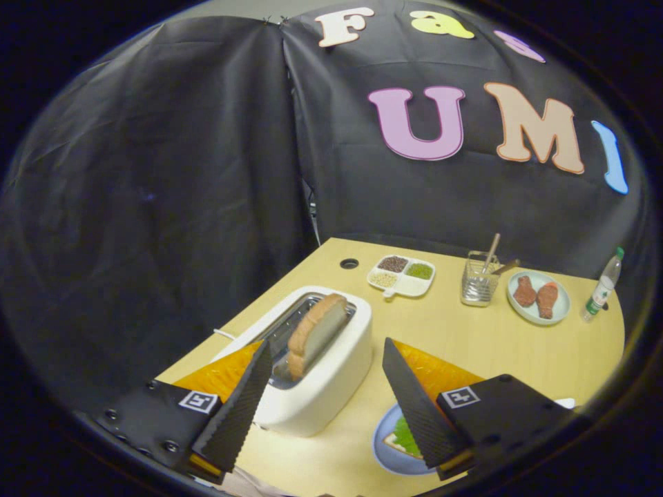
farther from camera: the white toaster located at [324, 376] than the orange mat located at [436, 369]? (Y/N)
Y
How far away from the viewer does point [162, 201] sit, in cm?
49.3 centimetres
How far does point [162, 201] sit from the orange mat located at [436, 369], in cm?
69.9 centimetres
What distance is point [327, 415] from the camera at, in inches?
8.5 inches
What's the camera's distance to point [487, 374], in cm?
27.1 centimetres
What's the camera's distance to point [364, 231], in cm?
92.5 centimetres
